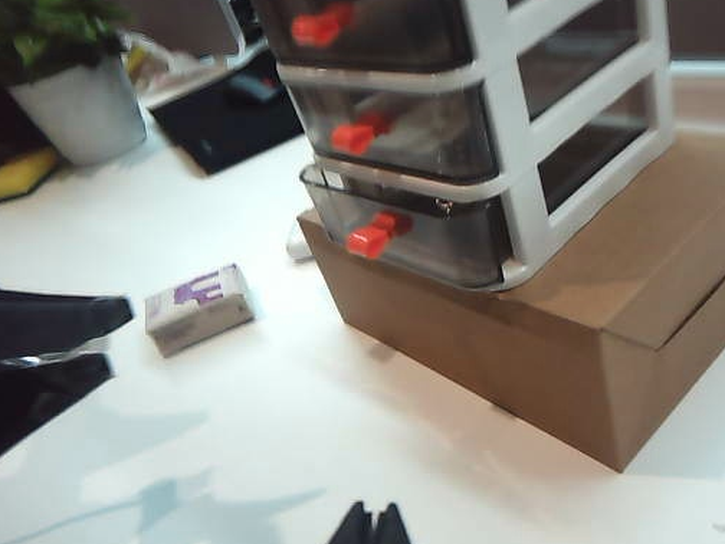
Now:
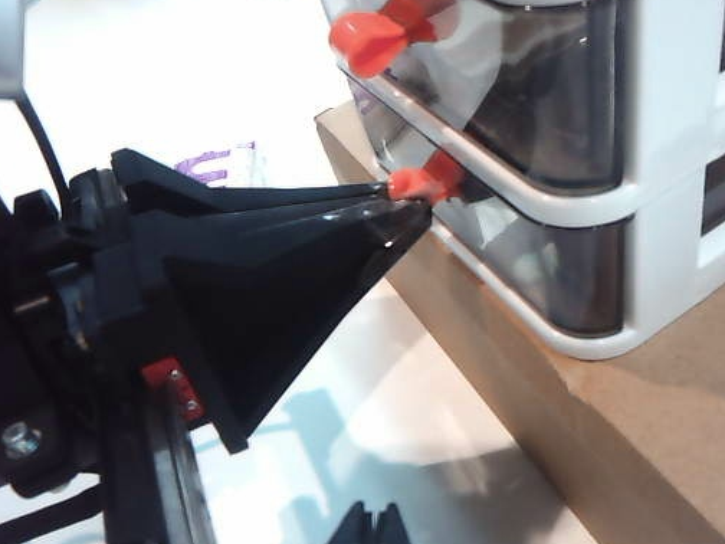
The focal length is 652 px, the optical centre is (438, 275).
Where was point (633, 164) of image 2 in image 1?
[501, 162]
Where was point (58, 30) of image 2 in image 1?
[17, 233]
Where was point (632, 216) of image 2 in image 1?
[507, 191]
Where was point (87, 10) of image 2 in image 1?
[41, 214]
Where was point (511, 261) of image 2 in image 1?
[451, 244]
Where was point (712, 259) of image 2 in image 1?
[558, 222]
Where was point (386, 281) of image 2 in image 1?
[359, 334]
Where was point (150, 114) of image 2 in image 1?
[128, 273]
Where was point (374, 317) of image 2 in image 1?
[356, 357]
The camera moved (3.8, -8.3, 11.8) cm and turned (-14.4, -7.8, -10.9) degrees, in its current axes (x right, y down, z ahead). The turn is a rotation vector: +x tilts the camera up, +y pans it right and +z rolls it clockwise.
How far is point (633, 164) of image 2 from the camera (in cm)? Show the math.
Match in image 1: (501, 162)
Lens distortion: small
Without the rotation = (501, 162) rotated by (14.4, 7.8, 10.9) degrees = (640, 2)
Disparity in y = 2 - 164 = -162 px
Pixels from centre = 2 - 275 = -273 px
Depth = (focal length * move down - pixels from centre * move ahead) / disparity = (652 * (-8.3) - (-273) * 11.8) / (-162) = (-5411.6 - (-3221.4)) / (-162) = -2190.2 / (-162) = 13.5 cm
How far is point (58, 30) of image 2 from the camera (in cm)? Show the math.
Match in image 1: (17, 233)
Lens distortion: small
Without the rotation = (17, 233) rotated by (14.4, 7.8, 10.9) degrees = (142, 1)
Disparity in x = 142 - 58 = 84 px
Pixels from centre = 142 - 438 = -296 px
Depth = (focal length * move right - pixels from centre * move ahead) / disparity = (652 * 3.8 - (-296) * 11.8) / 84 = (2477.6 - (-3492.8)) / 84 = 5970.4 / 84 = 71.1 cm
